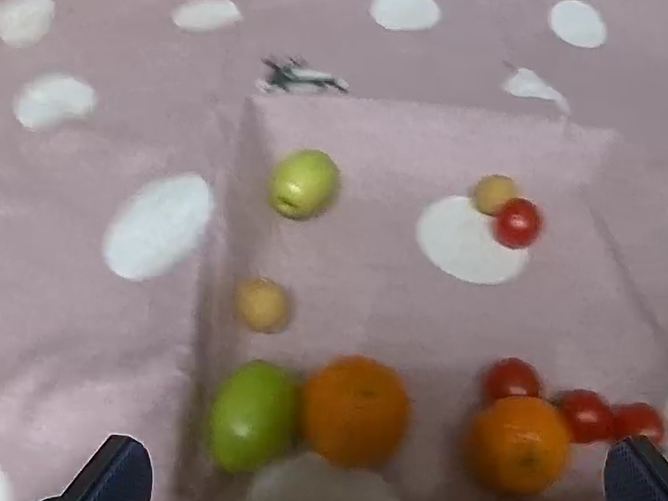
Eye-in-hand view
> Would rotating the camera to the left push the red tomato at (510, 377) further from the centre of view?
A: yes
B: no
A: yes
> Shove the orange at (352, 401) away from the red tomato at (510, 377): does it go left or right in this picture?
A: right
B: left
B: left
